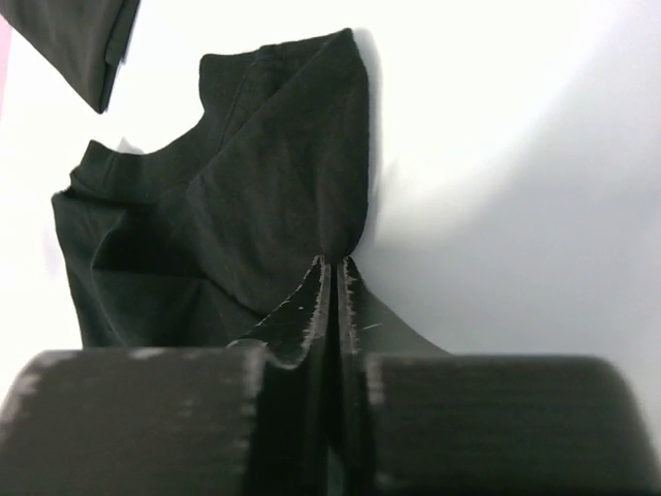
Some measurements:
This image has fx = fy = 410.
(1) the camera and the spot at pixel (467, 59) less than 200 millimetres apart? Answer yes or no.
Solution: yes
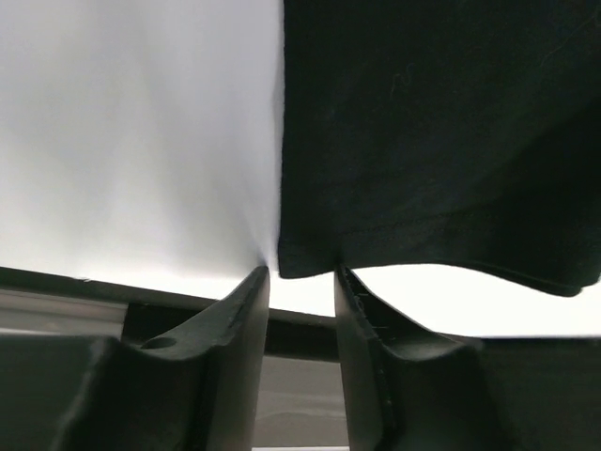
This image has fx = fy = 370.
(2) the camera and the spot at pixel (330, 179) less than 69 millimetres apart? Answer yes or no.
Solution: no
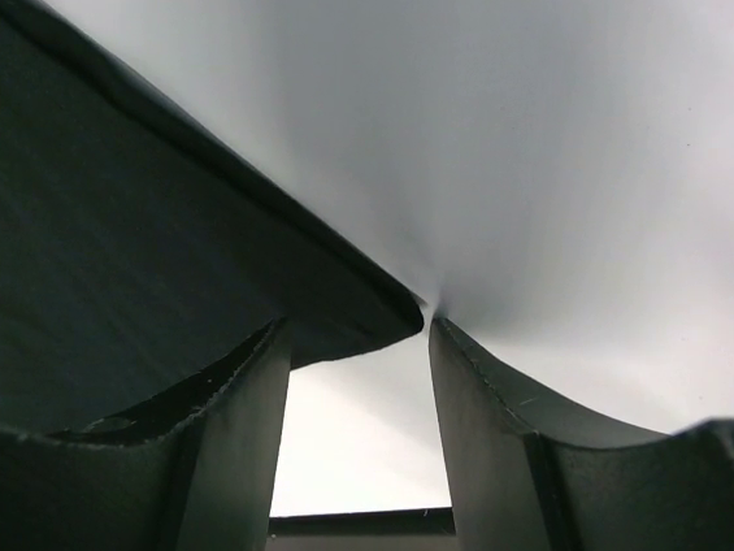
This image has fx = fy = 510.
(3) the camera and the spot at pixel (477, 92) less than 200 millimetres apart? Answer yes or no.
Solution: yes
